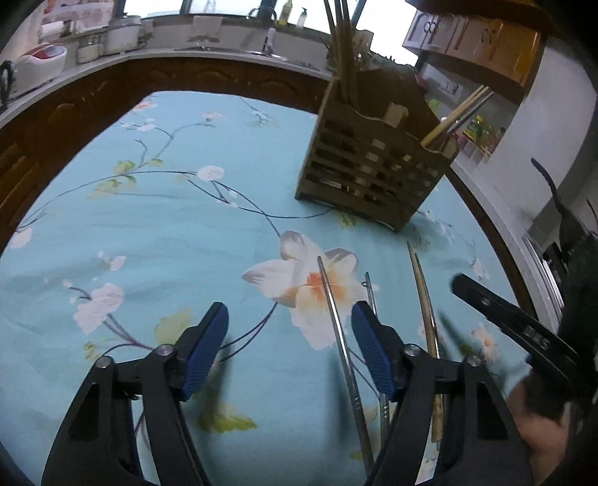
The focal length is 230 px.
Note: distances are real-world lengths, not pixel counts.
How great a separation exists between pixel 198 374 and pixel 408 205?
26.0cm

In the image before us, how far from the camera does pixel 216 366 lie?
126 mm

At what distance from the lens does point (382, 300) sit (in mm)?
195

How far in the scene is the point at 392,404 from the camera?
0.133 metres

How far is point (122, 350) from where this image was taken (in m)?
0.109

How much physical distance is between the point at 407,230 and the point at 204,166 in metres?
0.270

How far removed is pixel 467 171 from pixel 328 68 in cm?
125.0

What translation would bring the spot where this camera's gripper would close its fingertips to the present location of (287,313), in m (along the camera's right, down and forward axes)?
(0.000, 0.015, 0.034)

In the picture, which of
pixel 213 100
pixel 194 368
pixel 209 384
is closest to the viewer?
pixel 194 368

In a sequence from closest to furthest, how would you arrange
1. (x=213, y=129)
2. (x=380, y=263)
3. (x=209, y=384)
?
(x=209, y=384) → (x=380, y=263) → (x=213, y=129)

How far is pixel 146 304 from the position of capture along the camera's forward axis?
0.443 feet

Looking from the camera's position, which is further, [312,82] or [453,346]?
[312,82]

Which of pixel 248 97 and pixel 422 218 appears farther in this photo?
pixel 248 97

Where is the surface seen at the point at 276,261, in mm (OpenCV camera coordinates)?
(-10, 13, 191)

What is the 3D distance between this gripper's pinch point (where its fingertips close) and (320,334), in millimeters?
48

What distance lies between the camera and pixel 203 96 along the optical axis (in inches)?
16.11

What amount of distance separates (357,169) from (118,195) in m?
0.248

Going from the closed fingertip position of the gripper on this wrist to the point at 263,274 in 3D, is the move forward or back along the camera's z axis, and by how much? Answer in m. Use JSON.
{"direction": "forward", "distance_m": 0.049}

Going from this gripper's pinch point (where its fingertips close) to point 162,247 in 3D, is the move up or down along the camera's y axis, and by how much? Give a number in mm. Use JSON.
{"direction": "up", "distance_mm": 33}

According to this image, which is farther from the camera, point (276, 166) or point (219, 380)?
point (276, 166)

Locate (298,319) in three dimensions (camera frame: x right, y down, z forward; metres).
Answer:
(0.007, 0.054, 0.163)

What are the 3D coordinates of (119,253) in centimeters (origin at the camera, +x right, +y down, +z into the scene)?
(-13.6, 0.6, 14.9)

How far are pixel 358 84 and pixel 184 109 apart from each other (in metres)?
0.319

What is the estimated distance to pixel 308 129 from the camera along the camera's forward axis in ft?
1.338

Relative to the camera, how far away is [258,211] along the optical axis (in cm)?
22.2

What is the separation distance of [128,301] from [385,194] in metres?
0.263

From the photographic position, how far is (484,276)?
27.6 centimetres
